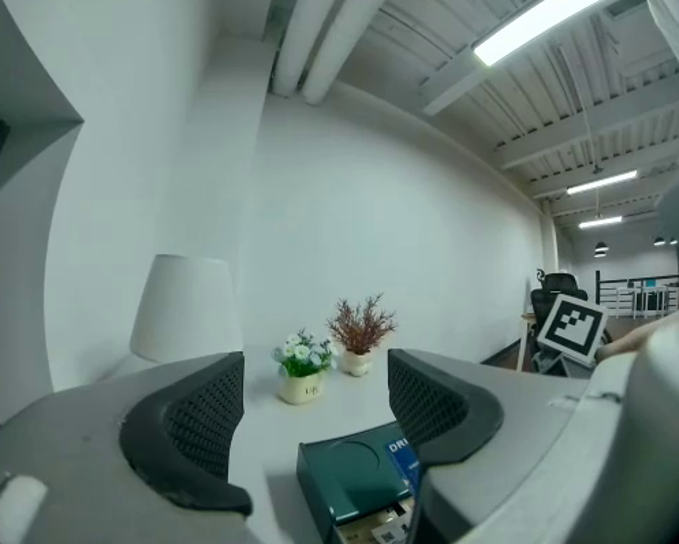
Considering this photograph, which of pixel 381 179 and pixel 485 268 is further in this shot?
pixel 485 268

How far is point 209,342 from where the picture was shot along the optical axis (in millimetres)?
277

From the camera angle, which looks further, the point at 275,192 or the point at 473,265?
the point at 473,265

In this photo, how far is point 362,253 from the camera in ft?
4.634

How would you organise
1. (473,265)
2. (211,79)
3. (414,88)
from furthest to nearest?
(473,265) → (414,88) → (211,79)

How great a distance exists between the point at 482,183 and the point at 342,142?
1.942m

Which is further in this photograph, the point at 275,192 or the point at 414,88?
the point at 414,88

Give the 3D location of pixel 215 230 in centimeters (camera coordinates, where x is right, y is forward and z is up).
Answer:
(-55.2, 80.1, 17.8)

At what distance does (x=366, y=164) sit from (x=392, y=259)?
2.395 feet

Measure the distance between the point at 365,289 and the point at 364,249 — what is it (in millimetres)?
273

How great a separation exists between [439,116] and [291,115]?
1550 millimetres

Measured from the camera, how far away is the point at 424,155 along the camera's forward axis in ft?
5.522

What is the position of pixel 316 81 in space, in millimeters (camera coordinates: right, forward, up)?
(-113, 1003, 1235)

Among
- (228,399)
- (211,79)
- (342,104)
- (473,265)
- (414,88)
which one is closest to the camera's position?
(228,399)

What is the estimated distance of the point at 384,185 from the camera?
1480mm

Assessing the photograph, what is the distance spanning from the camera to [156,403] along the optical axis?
0.039 metres

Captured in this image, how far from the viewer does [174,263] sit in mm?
264

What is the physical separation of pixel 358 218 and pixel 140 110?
4.226 feet

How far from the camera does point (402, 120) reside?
61.93 inches

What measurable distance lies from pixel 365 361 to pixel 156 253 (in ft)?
3.129

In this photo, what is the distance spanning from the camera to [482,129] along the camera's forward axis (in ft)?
6.396

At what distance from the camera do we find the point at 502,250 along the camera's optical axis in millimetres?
2349

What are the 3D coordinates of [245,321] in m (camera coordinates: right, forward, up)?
(-0.526, 1.090, -0.295)
